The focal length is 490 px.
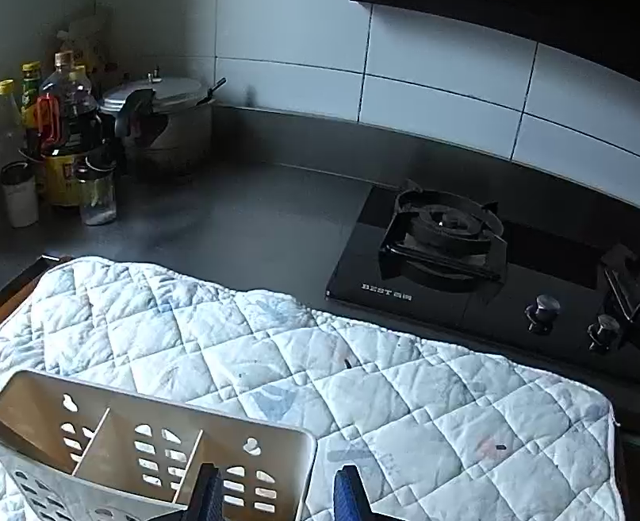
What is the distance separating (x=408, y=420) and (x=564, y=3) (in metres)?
0.776

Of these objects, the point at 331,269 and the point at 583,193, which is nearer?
the point at 331,269

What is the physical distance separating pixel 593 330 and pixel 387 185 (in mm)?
524

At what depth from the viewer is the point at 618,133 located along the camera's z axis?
2.808ft

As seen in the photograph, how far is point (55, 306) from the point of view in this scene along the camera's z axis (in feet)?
1.764

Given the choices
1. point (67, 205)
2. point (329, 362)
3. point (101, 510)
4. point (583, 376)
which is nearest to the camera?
point (101, 510)

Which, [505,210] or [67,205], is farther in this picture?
[505,210]

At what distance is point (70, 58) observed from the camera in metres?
0.707

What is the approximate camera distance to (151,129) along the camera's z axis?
0.829 metres

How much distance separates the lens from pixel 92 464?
0.250 meters

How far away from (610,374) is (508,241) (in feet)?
1.176

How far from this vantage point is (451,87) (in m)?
0.926

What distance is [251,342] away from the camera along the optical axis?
52.0 centimetres

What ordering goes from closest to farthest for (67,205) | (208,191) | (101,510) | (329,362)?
1. (101,510)
2. (329,362)
3. (67,205)
4. (208,191)

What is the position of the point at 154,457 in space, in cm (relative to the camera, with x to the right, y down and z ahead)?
(-10.8, 12.7, 28.8)

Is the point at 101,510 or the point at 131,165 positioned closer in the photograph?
the point at 101,510

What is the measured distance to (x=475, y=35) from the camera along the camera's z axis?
861mm

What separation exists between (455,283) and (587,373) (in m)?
0.242

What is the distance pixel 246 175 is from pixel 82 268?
0.456 metres

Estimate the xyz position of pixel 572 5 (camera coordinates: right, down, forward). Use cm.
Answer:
(45.8, -48.4, 71.5)

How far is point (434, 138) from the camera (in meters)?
0.978

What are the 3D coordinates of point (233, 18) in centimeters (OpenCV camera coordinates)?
(-16.9, -53.2, 95.8)

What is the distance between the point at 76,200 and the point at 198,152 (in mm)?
281
